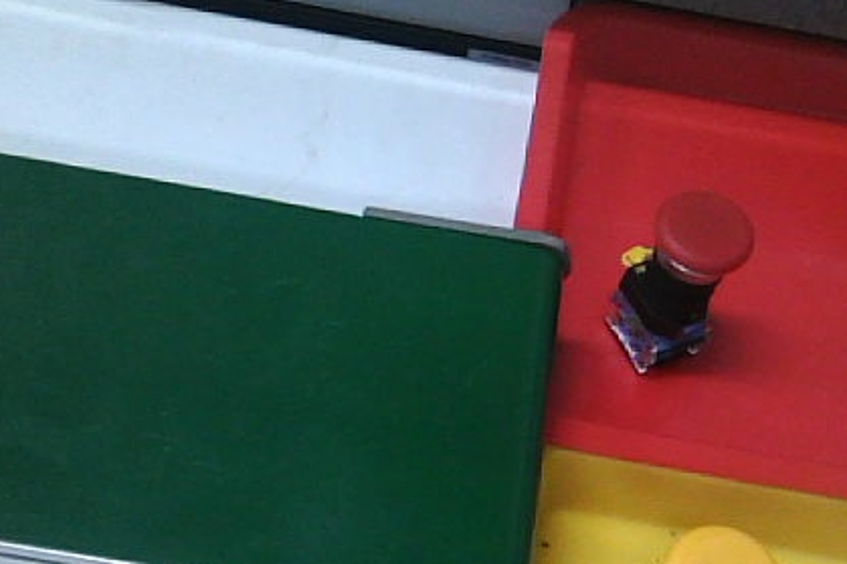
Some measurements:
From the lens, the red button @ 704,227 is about 37.3 centimeters away.
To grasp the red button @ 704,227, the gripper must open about 3.7 centimeters.
